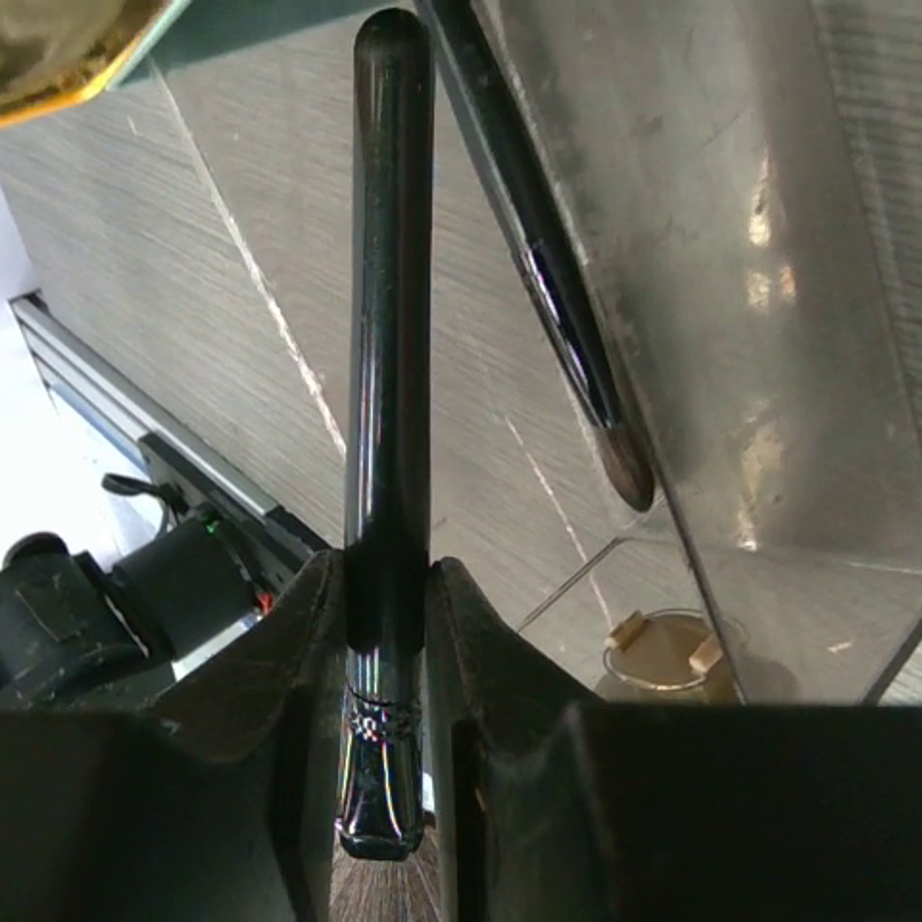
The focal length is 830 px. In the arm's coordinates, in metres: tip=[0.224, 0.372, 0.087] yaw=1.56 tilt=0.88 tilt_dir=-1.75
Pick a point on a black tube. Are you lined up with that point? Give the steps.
Black tube: at (385, 527)
Spot straight below the gripper: (612, 425)
Offset right in the picture: about 0.007 m, after correcting for the viewing angle (in raw pixels, the point is left of the landing spot)
Offset up in the picture: about 0.020 m, after correcting for the viewing angle (in raw pixels, the point is below the landing spot)
Picture right, in the arm's axes = (cos(yaw), sin(yaw)) = (cos(1.56), sin(1.56)) = (0.011, 1.000)
Picture up, in the arm's axes = (-sin(yaw), cos(yaw)) = (-1.000, 0.011)
Move = offset right * picture right + offset up * picture up = 0.007 * (0.011, 1.000) + 0.020 * (-1.000, 0.011) = (-0.020, 0.007) m
Goal = tip + move = (0.224, 0.372) + (-0.020, 0.007) = (0.204, 0.379) m
Length of the move = sqrt((-0.020)^2 + 0.007^2) = 0.021 m
Lined up (within 0.02 m)? 0.021 >= 0.02, so no
